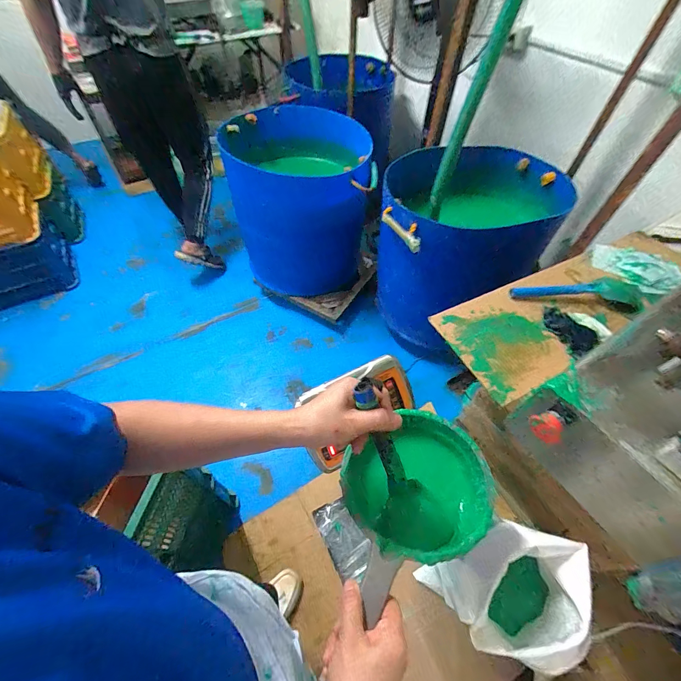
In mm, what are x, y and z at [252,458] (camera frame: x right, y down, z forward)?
(-330, 441, 1218)

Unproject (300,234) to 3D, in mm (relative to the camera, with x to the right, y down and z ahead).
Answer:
(-196, -520, 1599)

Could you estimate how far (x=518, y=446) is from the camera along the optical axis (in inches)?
32.46

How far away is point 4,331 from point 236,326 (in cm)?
107.2

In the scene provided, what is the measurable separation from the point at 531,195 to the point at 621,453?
3.605ft

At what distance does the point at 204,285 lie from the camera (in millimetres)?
1835

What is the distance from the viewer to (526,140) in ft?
5.542

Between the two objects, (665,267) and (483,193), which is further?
(483,193)

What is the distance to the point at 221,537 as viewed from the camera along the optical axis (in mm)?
933

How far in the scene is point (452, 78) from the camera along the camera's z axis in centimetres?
110.0

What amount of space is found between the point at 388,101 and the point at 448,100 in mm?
828

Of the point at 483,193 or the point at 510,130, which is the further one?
the point at 510,130

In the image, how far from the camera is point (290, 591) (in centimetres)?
98.5

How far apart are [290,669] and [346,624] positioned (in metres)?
0.213

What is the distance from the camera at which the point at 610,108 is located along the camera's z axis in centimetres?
112.5

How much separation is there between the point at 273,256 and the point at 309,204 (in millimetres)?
475

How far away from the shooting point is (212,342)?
1.634 meters

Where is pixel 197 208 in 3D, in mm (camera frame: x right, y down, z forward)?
(-793, -733, 1805)

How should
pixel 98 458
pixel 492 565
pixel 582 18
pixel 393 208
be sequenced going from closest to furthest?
pixel 98 458 → pixel 492 565 → pixel 393 208 → pixel 582 18

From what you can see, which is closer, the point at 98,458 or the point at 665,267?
the point at 98,458

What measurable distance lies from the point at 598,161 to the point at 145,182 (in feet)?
8.770

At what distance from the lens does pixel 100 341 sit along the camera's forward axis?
164.6 cm

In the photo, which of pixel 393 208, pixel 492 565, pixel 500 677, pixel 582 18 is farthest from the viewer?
pixel 582 18
